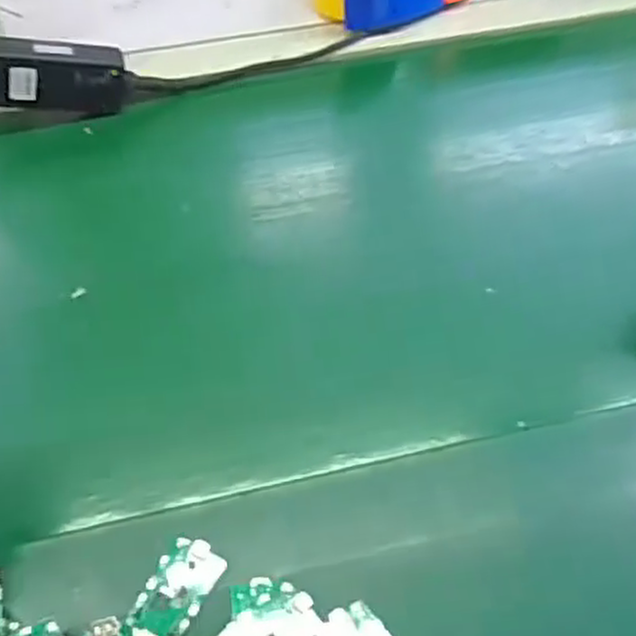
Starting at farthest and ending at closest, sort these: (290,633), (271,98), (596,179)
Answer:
(271,98) → (596,179) → (290,633)

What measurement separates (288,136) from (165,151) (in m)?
0.124

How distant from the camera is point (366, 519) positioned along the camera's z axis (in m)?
0.408

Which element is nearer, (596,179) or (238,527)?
(238,527)

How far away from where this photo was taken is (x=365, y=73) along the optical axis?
2.304ft

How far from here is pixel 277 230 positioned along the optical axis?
74.1 centimetres

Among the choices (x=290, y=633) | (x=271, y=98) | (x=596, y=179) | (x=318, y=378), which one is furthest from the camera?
(x=318, y=378)

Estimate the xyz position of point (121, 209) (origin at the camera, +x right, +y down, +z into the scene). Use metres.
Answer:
(-0.190, -0.105, 0.681)

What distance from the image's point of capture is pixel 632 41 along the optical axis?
34.56 inches

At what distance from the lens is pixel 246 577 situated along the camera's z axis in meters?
0.388

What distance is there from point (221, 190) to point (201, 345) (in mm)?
160

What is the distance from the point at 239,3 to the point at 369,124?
0.178 meters

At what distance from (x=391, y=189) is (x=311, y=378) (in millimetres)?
214

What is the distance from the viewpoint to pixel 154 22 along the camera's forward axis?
0.692 metres

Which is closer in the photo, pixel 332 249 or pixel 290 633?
pixel 290 633

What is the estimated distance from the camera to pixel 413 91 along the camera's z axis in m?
0.728

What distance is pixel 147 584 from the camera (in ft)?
1.260

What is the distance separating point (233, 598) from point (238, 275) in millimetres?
411

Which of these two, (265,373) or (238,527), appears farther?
(265,373)

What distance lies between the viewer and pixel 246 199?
724 millimetres

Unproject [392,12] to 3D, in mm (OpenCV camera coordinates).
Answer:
(71, -296, 693)

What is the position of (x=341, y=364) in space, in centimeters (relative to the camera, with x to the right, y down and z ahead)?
(2.2, 4.8, 75.5)

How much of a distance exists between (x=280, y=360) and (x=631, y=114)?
21.59 inches
